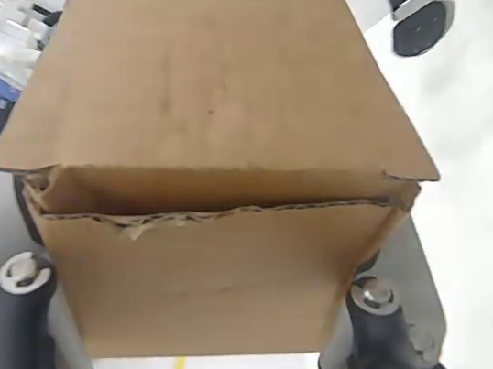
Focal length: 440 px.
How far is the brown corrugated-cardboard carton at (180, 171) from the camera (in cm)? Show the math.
True size ~ 7.5 cm
Opposite edges: (13, 171), (435, 171)
Size in pixels = 435 - 13 = 422 px
Depth = focal length * true size / size in pixels = 440 * 7.5 / 422 = 7.8 cm
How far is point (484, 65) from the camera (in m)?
0.496
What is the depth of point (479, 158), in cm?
46.4
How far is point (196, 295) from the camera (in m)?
0.102
